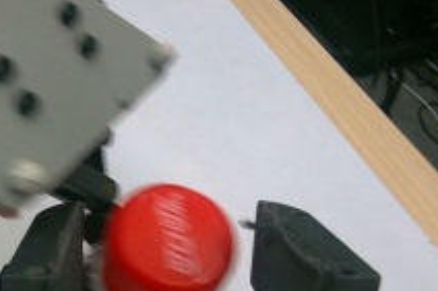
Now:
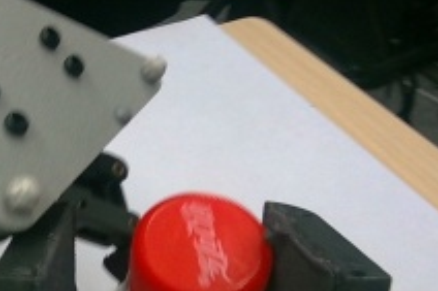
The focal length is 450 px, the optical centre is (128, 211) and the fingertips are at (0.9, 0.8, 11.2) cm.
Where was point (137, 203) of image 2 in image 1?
[114, 166]
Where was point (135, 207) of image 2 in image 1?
[112, 170]
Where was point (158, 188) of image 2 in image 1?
[134, 149]
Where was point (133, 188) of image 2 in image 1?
[112, 151]
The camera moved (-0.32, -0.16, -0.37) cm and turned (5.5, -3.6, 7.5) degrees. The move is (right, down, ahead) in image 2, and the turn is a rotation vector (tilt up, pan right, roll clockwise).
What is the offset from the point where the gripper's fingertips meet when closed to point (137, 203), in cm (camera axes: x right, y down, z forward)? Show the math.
Match in image 1: (114, 166)
Lens distortion: small
Corrected for the turn = (114, 166) rotated by (-5.5, 3.6, -7.5) degrees = (139, 210)
Shift in y = 210 - 203 = 7 px, too small to triangulate
Estimated depth: about 37.0 cm
Right of the camera = (x - centre x) * depth / focal length = (137 - 128) * 37.0 / 450 = 0.7 cm
Down from the camera = (y - centre y) * depth / focal length = (203 - 211) * 37.0 / 450 = -0.7 cm
Offset = (right, down, depth) - fingertips = (0.7, -0.7, 37.0) - (0.9, 0.8, 11.2) = (-0.2, -1.5, 25.8) cm
Is that point where the fingertips would close? no
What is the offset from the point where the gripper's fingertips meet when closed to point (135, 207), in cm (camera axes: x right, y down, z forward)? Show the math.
Match in image 1: (112, 170)
Lens distortion: small
Corrected for the turn = (112, 170) rotated by (-5.5, 3.6, -7.5) degrees = (138, 214)
Shift in y = 214 - 207 = 7 px, too small to triangulate
Estimated depth: about 36.8 cm
Right of the camera = (x - centre x) * depth / focal length = (135 - 128) * 36.8 / 450 = 0.6 cm
Down from the camera = (y - centre y) * depth / focal length = (207 - 211) * 36.8 / 450 = -0.3 cm
Offset = (right, down, depth) - fingertips = (0.6, -0.3, 36.8) - (0.9, 0.8, 11.2) = (-0.3, -1.1, 25.6) cm
Is that point where the fingertips would close? no
